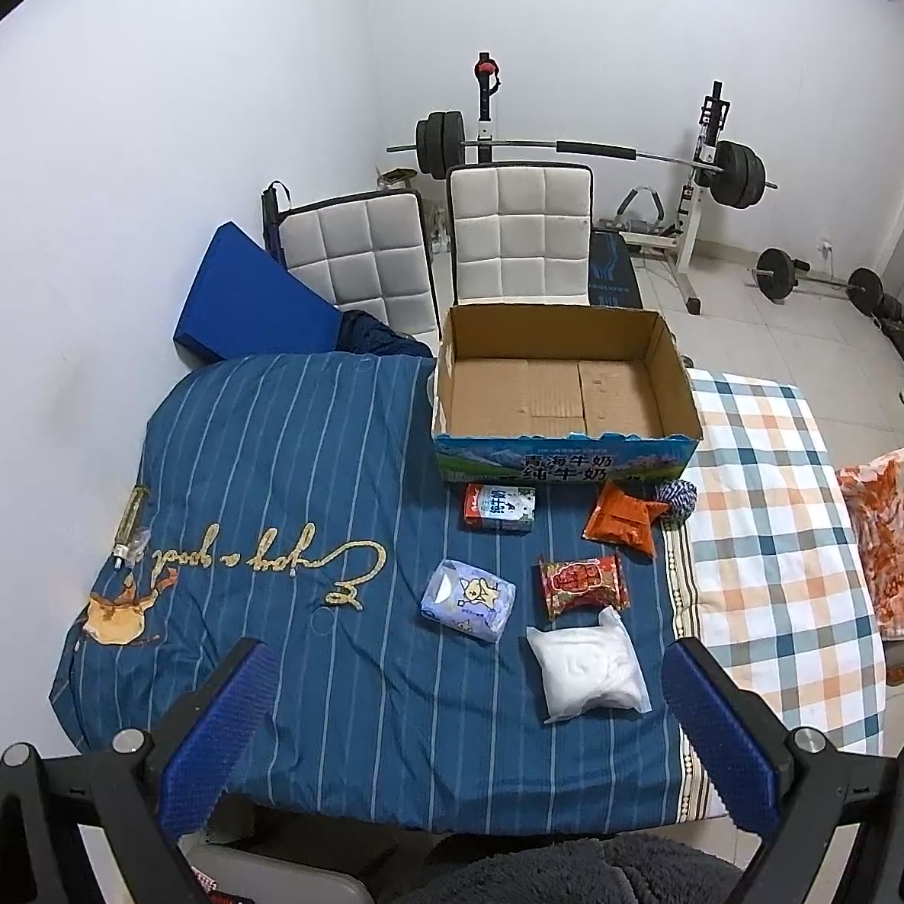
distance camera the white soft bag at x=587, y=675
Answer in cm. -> 45.3 centimeters, roughly.
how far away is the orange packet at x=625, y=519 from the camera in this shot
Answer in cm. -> Approximately 56.7 centimeters.
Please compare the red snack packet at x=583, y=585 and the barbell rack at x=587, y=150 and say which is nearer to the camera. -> Should be the red snack packet.
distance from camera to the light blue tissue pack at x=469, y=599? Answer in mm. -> Estimated at 520 millimeters.
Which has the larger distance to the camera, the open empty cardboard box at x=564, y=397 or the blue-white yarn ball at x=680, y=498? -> The open empty cardboard box, it's more distant.
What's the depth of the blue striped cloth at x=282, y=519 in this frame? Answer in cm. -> Approximately 61.3 centimeters.
